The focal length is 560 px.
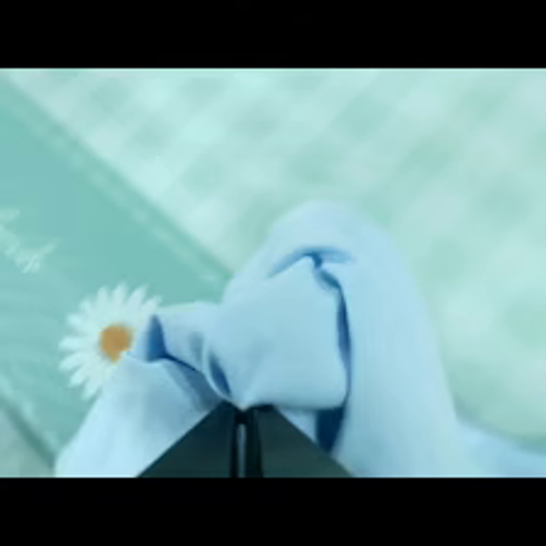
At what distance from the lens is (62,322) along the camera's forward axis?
0.572m

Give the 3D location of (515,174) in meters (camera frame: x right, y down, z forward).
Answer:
(0.248, -0.115, 0.500)

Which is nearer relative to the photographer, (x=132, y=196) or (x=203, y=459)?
(x=203, y=459)

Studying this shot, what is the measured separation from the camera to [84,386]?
54.4 cm

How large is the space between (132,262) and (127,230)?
37mm

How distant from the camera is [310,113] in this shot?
56.9 centimetres

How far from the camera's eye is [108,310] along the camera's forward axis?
56.2 centimetres

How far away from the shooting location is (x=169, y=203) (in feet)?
1.905

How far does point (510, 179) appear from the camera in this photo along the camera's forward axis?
1.639 feet

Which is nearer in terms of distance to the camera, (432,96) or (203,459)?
(203,459)

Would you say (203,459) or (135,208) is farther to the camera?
(135,208)

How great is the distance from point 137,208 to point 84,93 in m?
0.171

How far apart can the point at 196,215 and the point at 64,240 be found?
0.148 meters

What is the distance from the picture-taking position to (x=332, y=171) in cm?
54.8

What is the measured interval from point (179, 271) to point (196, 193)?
86 millimetres

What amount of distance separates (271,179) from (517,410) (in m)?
0.305

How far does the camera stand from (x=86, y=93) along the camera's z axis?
0.647 m

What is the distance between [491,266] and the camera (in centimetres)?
48.3

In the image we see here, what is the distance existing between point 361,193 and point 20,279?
1.201 ft

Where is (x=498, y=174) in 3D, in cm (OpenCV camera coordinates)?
(23.5, -11.6, 50.3)

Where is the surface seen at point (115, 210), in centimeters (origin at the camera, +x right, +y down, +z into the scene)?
(-12.9, -9.8, 59.3)
